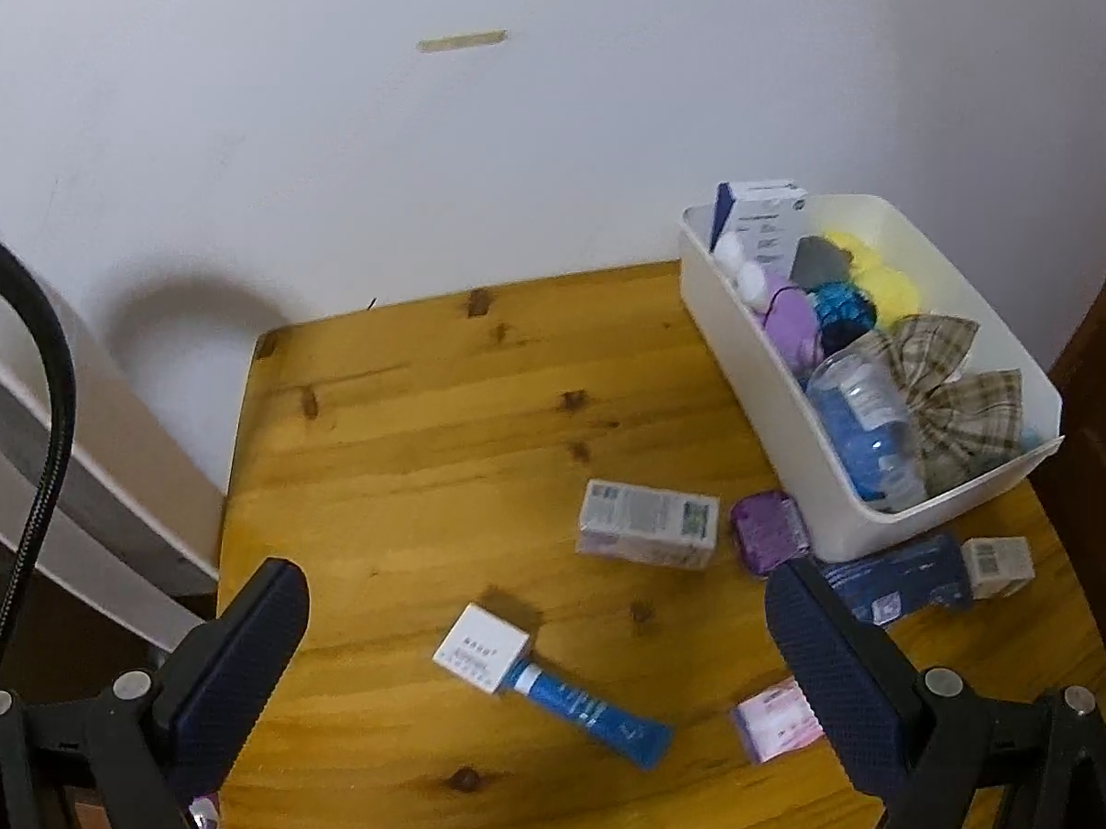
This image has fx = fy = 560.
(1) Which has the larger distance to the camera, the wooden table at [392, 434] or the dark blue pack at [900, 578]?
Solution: The wooden table
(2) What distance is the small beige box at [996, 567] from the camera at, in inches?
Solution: 10.4 in
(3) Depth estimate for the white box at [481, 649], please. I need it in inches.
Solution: 11.4 in
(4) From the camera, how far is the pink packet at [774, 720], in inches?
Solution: 9.8 in
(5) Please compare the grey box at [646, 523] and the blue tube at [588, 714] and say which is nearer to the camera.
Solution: The blue tube
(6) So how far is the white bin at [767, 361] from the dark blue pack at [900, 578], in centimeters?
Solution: 16.9 cm
